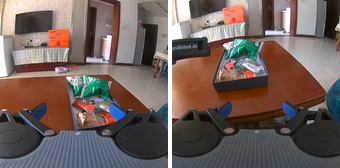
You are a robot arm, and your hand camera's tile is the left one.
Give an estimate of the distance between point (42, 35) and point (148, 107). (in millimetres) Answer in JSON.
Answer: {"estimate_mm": 2536}
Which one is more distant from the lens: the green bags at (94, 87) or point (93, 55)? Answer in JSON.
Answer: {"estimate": "point (93, 55)"}
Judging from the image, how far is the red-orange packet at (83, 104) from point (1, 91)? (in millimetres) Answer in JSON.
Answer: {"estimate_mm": 474}
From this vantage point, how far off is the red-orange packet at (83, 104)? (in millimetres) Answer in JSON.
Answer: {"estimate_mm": 336}
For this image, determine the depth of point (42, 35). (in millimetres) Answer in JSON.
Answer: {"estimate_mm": 1960}
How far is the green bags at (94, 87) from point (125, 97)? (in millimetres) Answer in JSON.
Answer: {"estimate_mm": 220}
